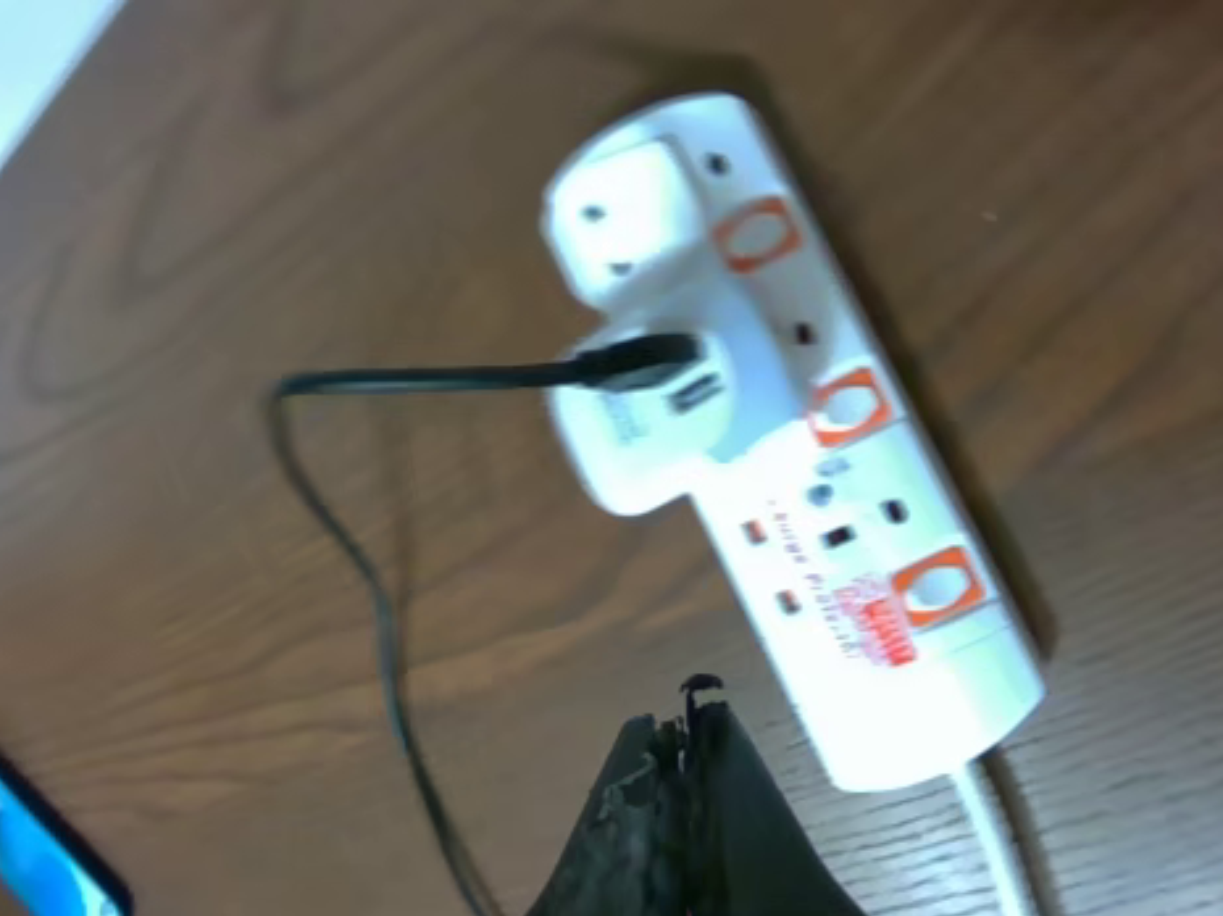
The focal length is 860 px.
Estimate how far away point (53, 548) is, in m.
0.469
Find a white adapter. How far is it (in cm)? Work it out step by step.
Pixel: (645, 201)
Opposite edges: (589, 143), (923, 779)
Size in pixels = sqrt((923 - 589)^2 + (779 - 143)^2) = 718 px
True size ≈ 20.5 cm
Distance from the camera = focal length * true size / size in pixels = 860 * 20.5 / 718 = 24.6 cm
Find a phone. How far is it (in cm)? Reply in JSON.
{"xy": [48, 867], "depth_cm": 50.2}
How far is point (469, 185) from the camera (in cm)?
30.9
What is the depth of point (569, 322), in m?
0.298
